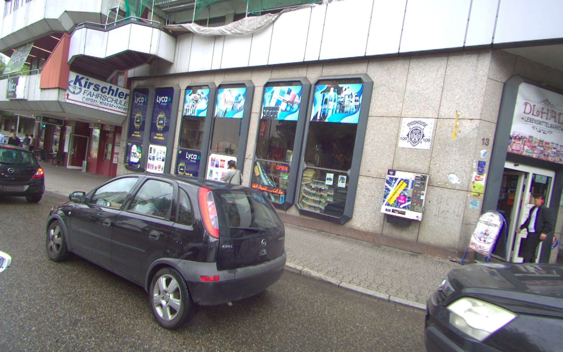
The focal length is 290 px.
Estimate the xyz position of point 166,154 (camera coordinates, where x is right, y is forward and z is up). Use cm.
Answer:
(-490, 1218, 118)

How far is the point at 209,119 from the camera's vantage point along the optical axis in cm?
1078

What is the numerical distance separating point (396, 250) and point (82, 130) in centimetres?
1976

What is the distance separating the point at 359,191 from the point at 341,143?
12.0 metres

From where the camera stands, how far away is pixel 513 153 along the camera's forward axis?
6.19 meters

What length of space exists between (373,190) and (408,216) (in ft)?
3.59

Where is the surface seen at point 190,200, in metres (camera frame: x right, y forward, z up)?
(-0.91, 2.85, -0.16)

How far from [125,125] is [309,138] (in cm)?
1053

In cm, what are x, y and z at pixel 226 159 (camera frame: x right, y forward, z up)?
(-200, 1022, 84)

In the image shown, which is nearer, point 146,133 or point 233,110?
point 233,110

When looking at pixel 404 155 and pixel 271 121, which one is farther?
pixel 271 121

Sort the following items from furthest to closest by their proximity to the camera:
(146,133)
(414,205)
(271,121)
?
(146,133), (271,121), (414,205)

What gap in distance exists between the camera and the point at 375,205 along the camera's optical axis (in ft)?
24.1

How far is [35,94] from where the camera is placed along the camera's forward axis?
13.4 meters

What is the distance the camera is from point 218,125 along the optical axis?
10814 mm

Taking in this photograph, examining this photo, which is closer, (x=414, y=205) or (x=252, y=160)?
(x=414, y=205)

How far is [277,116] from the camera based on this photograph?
9.00 meters

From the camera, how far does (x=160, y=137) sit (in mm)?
12420

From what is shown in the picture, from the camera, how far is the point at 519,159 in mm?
6426

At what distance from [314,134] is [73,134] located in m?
16.9

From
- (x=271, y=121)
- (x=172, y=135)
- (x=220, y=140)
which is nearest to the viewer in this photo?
(x=271, y=121)

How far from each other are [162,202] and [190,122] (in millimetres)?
9198

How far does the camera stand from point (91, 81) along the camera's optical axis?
12.8m
